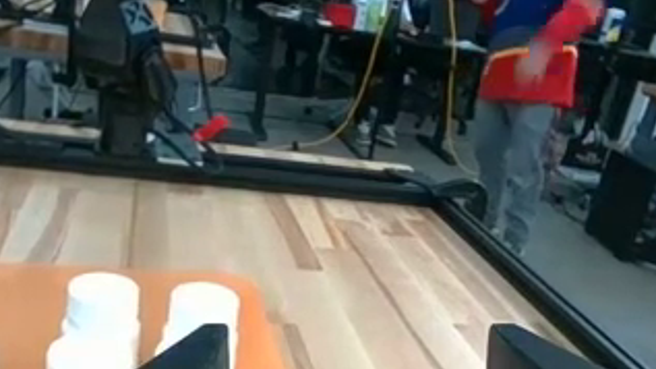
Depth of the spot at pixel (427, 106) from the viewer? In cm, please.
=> It's roughly 452.2 cm from the lens.
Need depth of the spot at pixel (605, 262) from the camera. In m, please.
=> Approximately 3.435 m.
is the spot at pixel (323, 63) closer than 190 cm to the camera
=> nope
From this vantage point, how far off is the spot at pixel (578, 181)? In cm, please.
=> The spot at pixel (578, 181) sits about 407.5 cm away.
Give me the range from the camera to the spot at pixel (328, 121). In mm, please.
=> Approximately 4258 mm.
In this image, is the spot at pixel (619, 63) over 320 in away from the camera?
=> nope
